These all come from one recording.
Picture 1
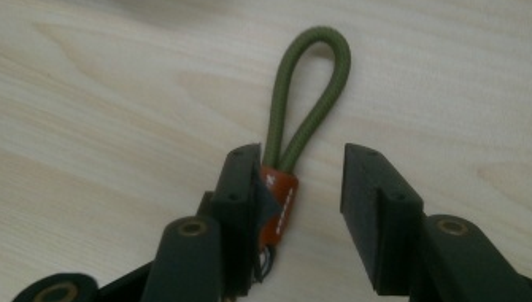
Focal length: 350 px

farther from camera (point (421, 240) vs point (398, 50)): Point (398, 50).
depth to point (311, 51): 0.168 m.
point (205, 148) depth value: 0.177 m.
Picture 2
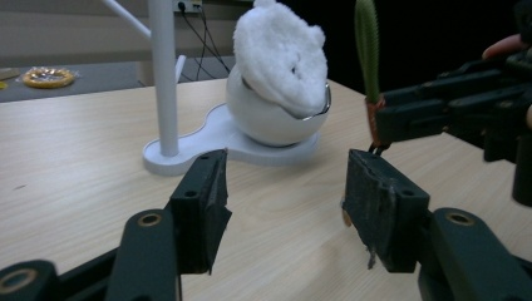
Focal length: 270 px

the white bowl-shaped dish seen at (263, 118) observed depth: 0.298 m.
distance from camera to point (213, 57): 1.894 m.
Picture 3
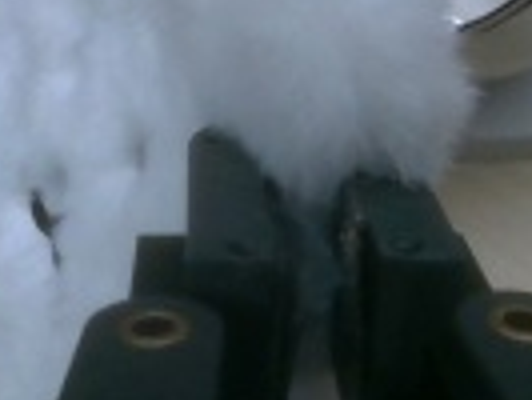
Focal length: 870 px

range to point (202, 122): 0.117 m.
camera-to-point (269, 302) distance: 0.081 m.
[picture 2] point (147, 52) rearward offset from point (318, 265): 1.363 m.
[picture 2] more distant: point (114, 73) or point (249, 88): Point (114, 73).
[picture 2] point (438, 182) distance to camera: 0.378 m.
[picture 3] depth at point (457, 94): 0.103 m.
